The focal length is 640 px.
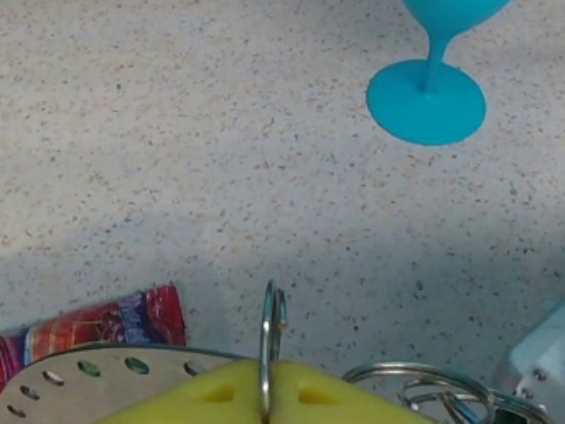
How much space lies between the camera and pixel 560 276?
0.34 m

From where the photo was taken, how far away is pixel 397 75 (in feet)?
1.38

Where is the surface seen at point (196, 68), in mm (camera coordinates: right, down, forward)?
(-59, -98, 432)

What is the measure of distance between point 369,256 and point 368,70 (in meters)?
0.14

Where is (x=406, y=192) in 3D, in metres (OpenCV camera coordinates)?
(0.070, -0.012, 0.369)

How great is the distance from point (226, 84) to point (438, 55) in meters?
0.14

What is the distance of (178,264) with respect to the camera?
1.126 ft

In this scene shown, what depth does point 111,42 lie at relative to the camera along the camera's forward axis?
450mm

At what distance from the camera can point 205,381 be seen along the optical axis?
0.08m

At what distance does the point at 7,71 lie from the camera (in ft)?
1.42

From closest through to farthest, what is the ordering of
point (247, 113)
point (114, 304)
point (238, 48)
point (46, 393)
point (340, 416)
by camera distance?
point (340, 416)
point (46, 393)
point (114, 304)
point (247, 113)
point (238, 48)

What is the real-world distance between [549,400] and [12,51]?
16.27 inches

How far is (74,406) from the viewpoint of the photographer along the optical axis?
0.447 ft

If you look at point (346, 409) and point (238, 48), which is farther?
point (238, 48)

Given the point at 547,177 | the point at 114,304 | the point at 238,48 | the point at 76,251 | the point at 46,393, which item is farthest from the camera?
the point at 238,48

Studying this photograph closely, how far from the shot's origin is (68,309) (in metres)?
0.33

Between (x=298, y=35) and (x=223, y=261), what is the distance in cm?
19.0

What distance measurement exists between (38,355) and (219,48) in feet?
0.81

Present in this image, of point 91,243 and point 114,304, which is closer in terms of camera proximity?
point 114,304

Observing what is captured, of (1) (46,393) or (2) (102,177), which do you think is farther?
(2) (102,177)

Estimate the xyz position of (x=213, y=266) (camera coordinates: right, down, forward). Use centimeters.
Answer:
(-3.7, 2.8, 34.2)

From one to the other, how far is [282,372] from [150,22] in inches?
16.55

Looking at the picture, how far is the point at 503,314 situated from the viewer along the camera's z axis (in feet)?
1.07
